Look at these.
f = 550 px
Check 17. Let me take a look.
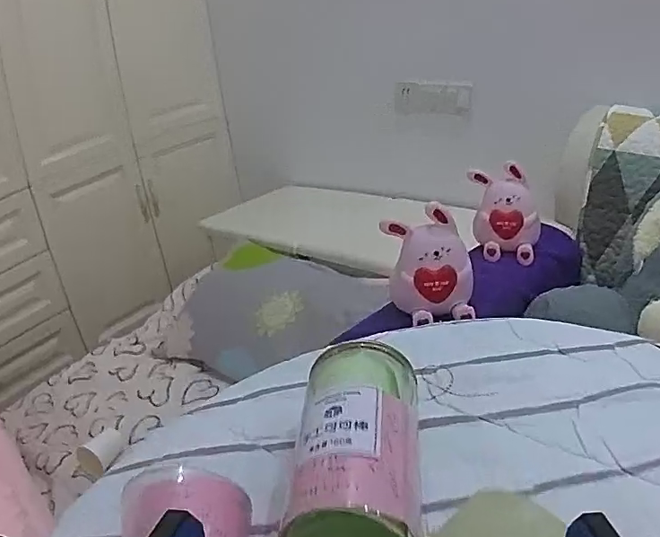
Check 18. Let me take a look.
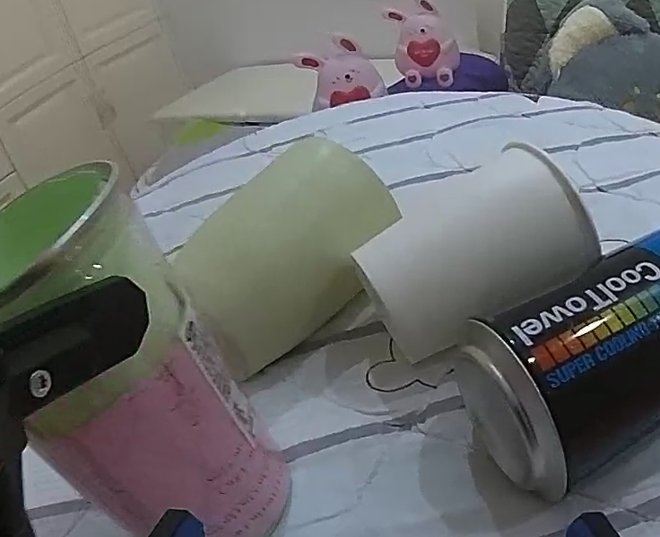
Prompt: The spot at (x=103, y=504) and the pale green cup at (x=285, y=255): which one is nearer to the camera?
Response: spot at (x=103, y=504)

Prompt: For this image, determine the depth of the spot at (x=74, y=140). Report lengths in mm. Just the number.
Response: 1819

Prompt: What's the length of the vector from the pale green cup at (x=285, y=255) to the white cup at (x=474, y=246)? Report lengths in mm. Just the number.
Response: 78

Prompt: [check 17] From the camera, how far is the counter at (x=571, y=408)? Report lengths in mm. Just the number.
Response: 332

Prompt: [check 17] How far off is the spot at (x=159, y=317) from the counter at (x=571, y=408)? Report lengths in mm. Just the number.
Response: 1349

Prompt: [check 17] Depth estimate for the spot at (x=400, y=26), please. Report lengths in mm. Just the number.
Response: 1358

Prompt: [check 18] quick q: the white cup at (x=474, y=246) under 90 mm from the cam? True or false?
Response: False.

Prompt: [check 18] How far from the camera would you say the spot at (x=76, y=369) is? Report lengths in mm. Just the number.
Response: 95

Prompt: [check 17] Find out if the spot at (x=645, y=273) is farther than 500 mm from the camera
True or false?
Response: True.

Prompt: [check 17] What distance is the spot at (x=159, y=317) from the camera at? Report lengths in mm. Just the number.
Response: 1518

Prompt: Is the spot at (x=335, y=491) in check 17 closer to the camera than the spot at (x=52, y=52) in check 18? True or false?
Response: True.

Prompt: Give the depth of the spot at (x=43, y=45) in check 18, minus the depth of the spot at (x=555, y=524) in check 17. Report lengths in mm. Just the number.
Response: 1459

